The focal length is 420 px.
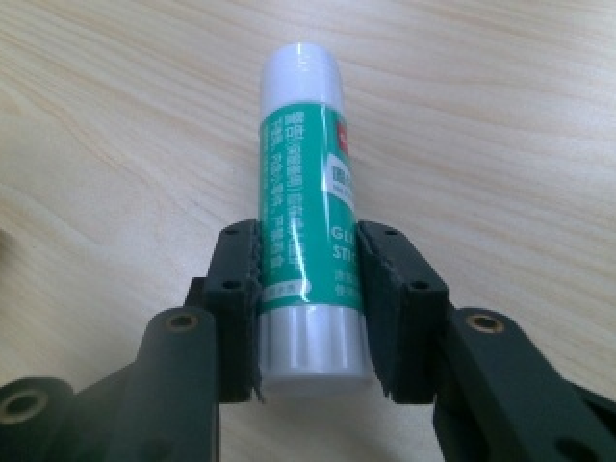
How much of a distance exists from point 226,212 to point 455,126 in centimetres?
9.2

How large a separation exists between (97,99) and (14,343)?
10.6cm

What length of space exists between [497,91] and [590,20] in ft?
0.209

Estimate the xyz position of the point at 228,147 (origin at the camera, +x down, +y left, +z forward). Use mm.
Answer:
(-32, 31, 159)

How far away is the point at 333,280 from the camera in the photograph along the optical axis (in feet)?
0.291

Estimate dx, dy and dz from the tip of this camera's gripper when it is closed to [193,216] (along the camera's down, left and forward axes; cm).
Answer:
(-1.1, 3.9, 3.1)

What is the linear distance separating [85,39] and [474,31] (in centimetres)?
18.2

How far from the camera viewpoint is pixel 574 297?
0.424 feet

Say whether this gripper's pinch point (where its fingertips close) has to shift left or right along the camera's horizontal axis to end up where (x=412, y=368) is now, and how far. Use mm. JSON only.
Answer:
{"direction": "right", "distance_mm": 21}

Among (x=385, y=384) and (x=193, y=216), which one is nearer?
(x=385, y=384)

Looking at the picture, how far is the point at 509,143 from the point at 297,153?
0.093 metres

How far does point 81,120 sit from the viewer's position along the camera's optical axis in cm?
16.7

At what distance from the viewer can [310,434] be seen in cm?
11.0

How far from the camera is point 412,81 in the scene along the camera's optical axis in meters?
0.175

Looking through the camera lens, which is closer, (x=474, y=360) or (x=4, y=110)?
(x=474, y=360)

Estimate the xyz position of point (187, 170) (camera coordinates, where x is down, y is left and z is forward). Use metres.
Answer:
(-0.023, 0.045, 0.154)

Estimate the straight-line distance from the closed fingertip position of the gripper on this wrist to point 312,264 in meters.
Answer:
0.024

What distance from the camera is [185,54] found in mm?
187

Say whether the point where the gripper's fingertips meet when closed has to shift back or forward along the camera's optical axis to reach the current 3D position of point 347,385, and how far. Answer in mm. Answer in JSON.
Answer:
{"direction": "back", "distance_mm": 29}

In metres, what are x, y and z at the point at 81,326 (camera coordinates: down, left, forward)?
(0.030, 0.070, 0.123)

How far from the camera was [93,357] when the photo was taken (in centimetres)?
11.9

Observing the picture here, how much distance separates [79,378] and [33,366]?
0.016 m

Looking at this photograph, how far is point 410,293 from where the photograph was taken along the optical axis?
75 mm

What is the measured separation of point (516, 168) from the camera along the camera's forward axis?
0.502 ft

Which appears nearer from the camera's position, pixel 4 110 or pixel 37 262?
pixel 37 262

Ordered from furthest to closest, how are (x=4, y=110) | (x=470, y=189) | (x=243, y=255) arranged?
(x=4, y=110)
(x=470, y=189)
(x=243, y=255)

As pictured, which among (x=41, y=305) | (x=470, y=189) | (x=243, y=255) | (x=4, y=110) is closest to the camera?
(x=243, y=255)
